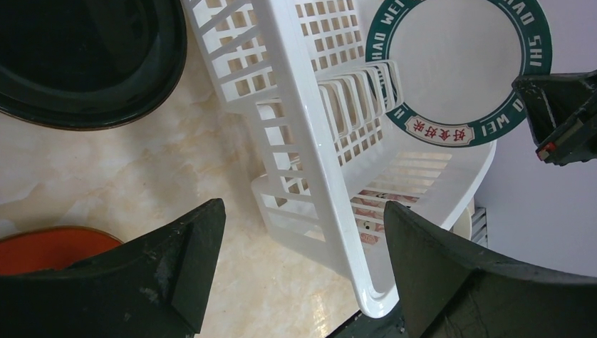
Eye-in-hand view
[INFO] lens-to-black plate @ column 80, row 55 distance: 205 mm
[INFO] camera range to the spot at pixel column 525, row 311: 54 mm
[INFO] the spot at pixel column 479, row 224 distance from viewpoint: 759 mm
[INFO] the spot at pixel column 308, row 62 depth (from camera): 164 mm
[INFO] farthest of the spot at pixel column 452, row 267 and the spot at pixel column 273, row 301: The spot at pixel column 273, row 301
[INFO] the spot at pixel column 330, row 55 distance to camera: 372 mm
